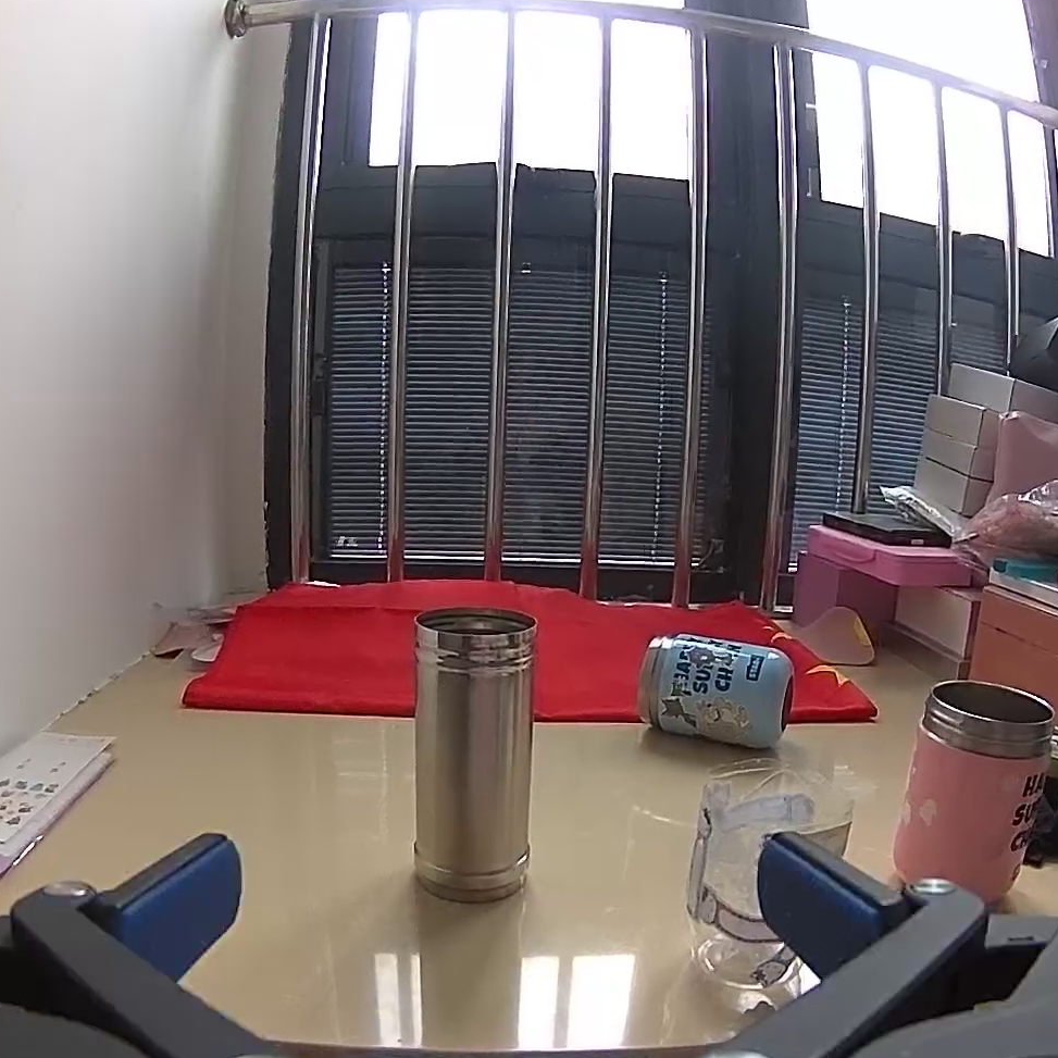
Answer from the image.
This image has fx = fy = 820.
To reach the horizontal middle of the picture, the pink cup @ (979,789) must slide left.
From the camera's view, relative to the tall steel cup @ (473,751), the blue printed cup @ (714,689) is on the right.
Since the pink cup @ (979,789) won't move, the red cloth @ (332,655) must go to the right in the image to meet it.
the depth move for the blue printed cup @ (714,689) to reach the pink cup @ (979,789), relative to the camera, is closer
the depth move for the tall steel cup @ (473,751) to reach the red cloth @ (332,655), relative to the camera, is farther
